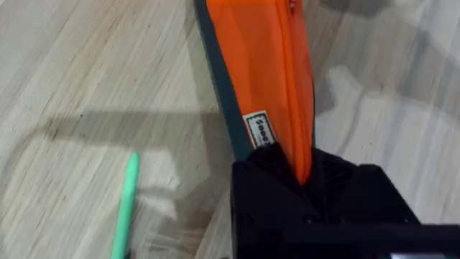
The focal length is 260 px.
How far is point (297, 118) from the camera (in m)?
0.17
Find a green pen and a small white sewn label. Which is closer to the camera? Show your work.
Green pen: at (128, 194), depth ≈ 21.5 cm
Small white sewn label: at (256, 119), depth ≈ 18.5 cm
Depths: 18.5 < 21.5
Answer: small white sewn label
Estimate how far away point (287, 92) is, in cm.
16.9
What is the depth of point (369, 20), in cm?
29.6
